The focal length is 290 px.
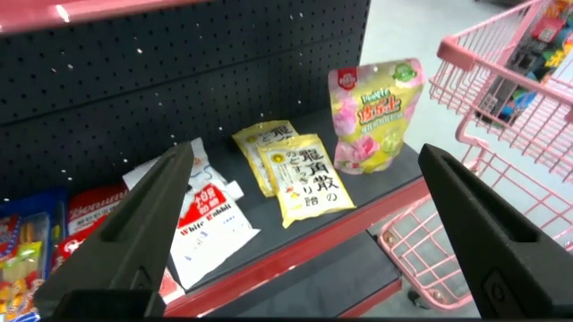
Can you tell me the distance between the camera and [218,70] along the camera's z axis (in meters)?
0.539

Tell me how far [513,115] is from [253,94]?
0.474 meters

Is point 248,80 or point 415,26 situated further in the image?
point 415,26

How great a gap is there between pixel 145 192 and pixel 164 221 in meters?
0.011

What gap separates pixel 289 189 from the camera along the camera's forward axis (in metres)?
0.515

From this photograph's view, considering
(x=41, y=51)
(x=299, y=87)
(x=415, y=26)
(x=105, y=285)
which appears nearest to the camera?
(x=105, y=285)

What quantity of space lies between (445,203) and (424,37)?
2641 millimetres

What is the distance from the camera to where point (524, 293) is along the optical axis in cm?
6.9

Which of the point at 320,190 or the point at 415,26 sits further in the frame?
the point at 415,26

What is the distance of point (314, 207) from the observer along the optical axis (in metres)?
0.502

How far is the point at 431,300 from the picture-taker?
0.785m

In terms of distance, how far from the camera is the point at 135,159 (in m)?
0.569

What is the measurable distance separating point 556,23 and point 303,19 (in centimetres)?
38.8

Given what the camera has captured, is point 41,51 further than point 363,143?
No

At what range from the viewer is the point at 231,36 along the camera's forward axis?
51.2 centimetres

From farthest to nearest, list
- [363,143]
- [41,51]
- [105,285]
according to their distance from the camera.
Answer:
[363,143], [41,51], [105,285]

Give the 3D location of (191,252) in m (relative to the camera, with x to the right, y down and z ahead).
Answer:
(-0.142, 0.128, 0.442)

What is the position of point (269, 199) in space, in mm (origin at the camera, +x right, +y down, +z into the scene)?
(-27, 58, 532)

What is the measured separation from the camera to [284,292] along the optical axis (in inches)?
31.90

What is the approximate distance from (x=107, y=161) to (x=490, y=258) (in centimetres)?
60.5

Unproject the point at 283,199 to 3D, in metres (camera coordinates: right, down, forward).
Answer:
(-0.003, 0.054, 0.506)

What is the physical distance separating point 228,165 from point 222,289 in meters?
0.240

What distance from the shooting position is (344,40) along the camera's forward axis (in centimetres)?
63.2
